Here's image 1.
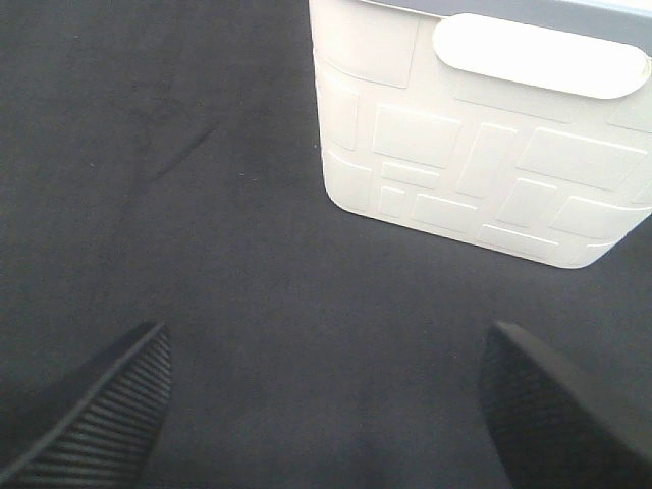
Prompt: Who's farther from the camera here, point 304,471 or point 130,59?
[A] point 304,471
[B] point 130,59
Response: [B] point 130,59

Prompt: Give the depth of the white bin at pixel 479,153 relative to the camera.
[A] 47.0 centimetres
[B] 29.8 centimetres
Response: [B] 29.8 centimetres

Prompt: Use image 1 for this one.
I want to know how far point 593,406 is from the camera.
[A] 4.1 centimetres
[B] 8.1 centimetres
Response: [B] 8.1 centimetres

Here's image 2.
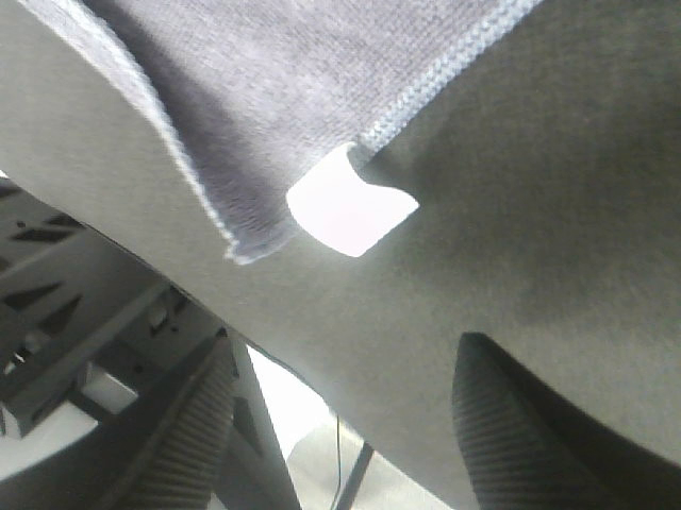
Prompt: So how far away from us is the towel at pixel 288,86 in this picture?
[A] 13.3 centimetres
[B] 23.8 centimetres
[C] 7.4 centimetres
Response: [A] 13.3 centimetres

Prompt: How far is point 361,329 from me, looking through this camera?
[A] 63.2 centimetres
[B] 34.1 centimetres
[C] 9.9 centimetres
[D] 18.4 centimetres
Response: [D] 18.4 centimetres

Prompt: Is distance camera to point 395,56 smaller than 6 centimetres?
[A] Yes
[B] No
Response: [B] No

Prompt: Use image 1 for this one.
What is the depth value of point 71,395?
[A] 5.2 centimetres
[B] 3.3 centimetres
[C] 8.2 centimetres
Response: [C] 8.2 centimetres

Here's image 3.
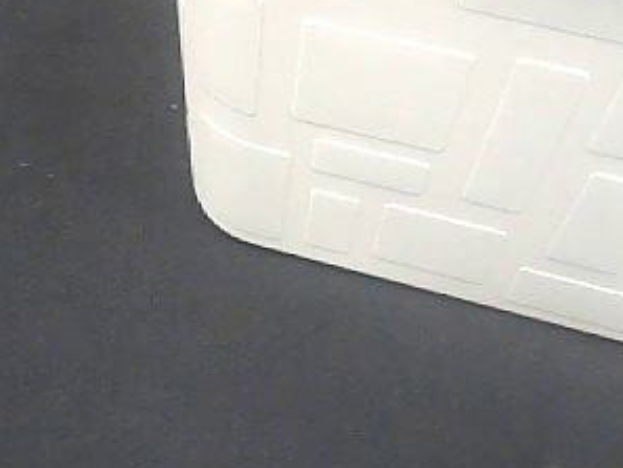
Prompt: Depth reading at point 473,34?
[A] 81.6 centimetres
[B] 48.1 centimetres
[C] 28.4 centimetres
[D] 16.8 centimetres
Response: [C] 28.4 centimetres

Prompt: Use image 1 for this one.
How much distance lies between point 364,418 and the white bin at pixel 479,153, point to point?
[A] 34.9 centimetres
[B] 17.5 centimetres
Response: [B] 17.5 centimetres

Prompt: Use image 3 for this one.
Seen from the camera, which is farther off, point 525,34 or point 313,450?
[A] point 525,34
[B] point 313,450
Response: [B] point 313,450

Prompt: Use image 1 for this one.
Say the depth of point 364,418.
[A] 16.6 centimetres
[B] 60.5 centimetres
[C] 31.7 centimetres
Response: [C] 31.7 centimetres

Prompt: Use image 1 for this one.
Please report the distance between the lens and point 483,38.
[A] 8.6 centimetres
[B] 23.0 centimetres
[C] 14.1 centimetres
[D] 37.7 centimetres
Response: [B] 23.0 centimetres

